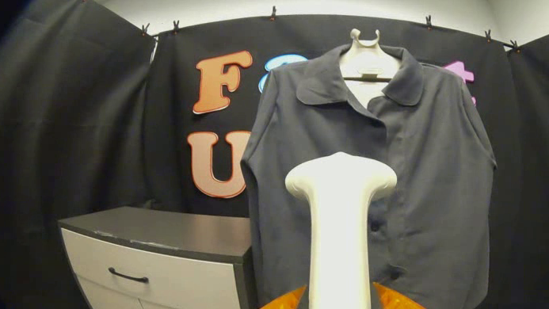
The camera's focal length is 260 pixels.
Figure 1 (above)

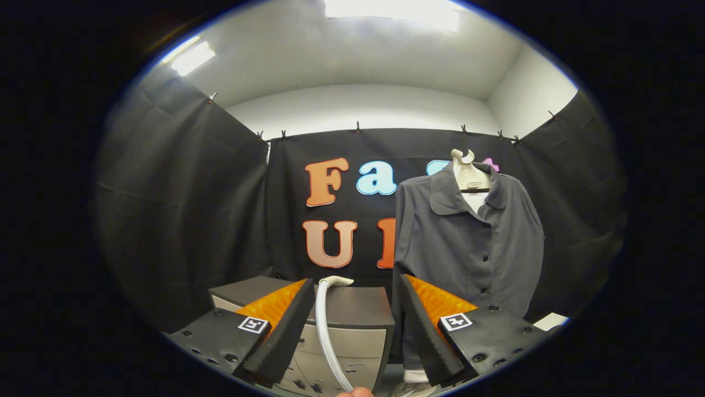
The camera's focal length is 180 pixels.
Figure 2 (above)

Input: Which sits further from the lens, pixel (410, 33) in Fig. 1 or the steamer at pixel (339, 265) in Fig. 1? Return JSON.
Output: {"result": "pixel (410, 33) in Fig. 1"}
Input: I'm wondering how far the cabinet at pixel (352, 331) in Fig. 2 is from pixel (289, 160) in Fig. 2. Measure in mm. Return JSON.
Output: {"result_mm": 1287}
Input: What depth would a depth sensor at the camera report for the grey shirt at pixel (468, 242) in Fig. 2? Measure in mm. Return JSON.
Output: {"result_mm": 380}
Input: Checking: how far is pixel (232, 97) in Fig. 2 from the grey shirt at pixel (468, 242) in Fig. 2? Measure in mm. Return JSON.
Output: {"result_mm": 3124}
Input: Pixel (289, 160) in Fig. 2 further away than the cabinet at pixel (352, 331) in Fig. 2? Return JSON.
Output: {"result": true}
